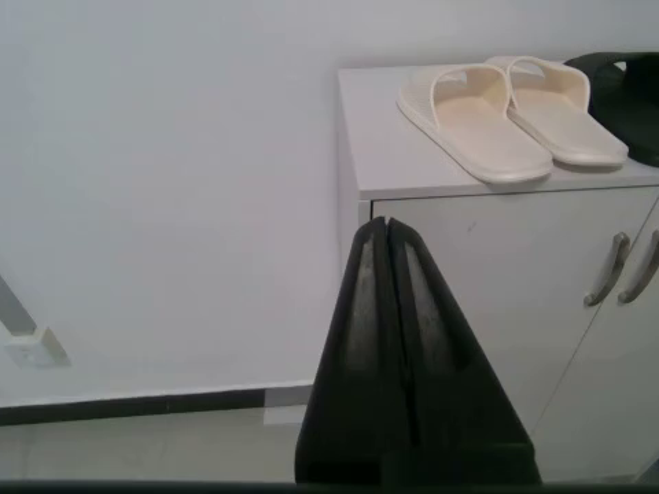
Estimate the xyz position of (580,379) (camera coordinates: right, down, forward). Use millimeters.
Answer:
(265, 140, 461)

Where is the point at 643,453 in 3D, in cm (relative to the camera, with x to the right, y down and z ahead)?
(43.7, 28.8, 59.8)

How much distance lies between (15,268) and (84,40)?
1.094ft

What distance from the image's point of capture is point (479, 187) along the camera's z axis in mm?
288

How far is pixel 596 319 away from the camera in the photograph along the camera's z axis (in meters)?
0.40

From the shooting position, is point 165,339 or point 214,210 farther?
point 165,339

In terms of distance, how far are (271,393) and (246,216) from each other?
0.40m

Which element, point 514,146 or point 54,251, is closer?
point 514,146

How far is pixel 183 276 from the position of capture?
0.64 metres

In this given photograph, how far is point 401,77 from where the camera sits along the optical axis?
1.461 ft

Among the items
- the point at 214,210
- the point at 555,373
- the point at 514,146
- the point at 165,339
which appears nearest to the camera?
the point at 514,146

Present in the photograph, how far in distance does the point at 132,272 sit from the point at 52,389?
1.094ft

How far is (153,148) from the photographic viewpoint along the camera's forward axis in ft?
1.69

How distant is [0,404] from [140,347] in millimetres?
302

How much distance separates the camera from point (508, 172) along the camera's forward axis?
0.907 feet

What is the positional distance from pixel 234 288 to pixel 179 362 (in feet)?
0.67

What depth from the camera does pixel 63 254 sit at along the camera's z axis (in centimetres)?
60.1

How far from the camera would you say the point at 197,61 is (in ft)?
1.52

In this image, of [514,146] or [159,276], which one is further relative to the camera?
[159,276]

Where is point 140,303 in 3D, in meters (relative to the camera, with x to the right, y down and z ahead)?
(-0.276, 0.084, 0.669)

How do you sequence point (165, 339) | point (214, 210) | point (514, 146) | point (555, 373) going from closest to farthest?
point (514, 146)
point (555, 373)
point (214, 210)
point (165, 339)

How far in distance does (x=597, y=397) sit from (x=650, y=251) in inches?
8.86

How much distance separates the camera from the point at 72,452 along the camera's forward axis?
2.636 feet
